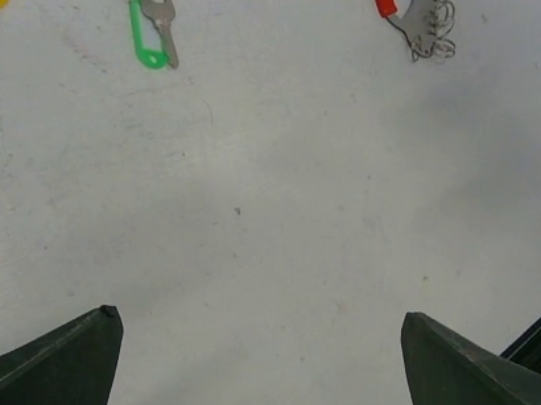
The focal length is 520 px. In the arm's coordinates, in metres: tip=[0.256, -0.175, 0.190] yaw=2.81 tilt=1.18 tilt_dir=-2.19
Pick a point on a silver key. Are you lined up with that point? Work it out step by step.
Silver key: at (156, 5)
Where the gripper would land if it went straight down: (94, 341)
Offset right in the image ~ 0.020 m
Offset up in the image ~ 0.221 m
Image right, in the arm's axes = (cos(yaw), sin(yaw)) = (cos(2.81), sin(2.81)) = (-0.946, 0.326)
Image up, in the arm's axes = (-sin(yaw), cos(yaw)) = (-0.326, -0.946)
Move = offset right * image right + offset up * image up = 0.020 * (-0.946, 0.326) + 0.221 * (-0.326, -0.946) = (-0.091, -0.203) m
Goal = tip + move = (0.256, -0.175) + (-0.091, -0.203) = (0.165, -0.378) m
Length of the move = sqrt((-0.091)**2 + (-0.203)**2) = 0.222 m
Lined up (within 0.02 m)? 0.222 >= 0.02, so no
